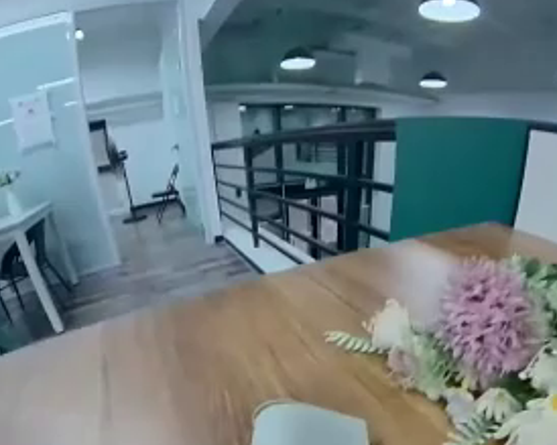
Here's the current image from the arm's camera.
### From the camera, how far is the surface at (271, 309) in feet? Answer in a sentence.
The distance from the camera to the surface at (271, 309) is 1.0 feet.

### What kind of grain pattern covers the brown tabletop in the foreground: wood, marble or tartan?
Wood

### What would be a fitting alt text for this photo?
A wooden table with flowers in an indoor space with a dark railing and a glass-walled room behind it.

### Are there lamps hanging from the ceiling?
Yes, there are.

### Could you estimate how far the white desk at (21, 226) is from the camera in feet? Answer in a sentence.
The distance from the camera to the white desk at (21, 226) comes out to 5.3 feet.

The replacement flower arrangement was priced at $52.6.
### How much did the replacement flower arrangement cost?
It cost $52.6.

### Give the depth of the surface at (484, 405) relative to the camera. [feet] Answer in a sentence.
The surface at (484, 405) sits 0.4 feet from the camera.

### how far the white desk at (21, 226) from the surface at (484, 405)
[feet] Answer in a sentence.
Between the white desk at (21, 226) and the surface at (484, 405), the distance is 7.3 feet.

